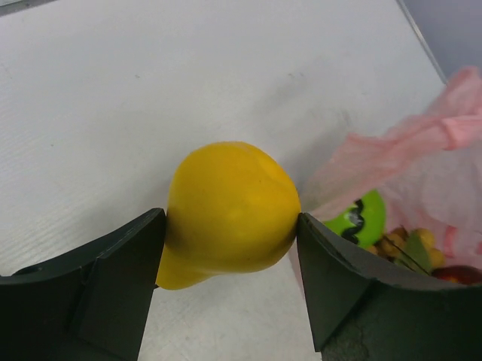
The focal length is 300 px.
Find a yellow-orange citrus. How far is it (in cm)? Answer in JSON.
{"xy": [230, 211], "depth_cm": 12.3}
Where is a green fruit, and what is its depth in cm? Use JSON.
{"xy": [361, 218], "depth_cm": 26.9}
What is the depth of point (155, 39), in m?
0.290
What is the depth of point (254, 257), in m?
0.129
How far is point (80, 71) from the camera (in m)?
0.258
